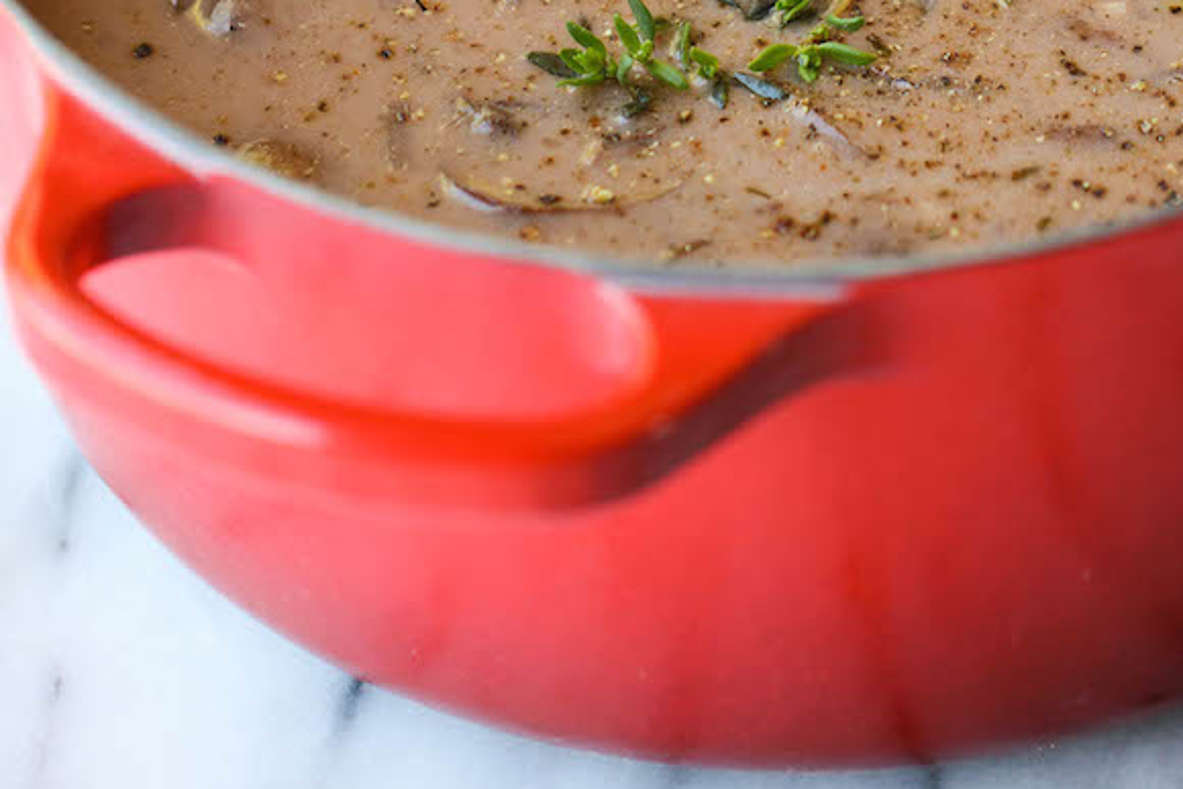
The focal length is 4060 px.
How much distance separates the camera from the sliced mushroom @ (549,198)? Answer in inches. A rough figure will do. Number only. 25
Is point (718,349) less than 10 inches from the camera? No.
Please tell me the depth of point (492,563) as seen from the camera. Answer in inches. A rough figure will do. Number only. 22
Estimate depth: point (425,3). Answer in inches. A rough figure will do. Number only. 26
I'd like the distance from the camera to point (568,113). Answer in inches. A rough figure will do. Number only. 25
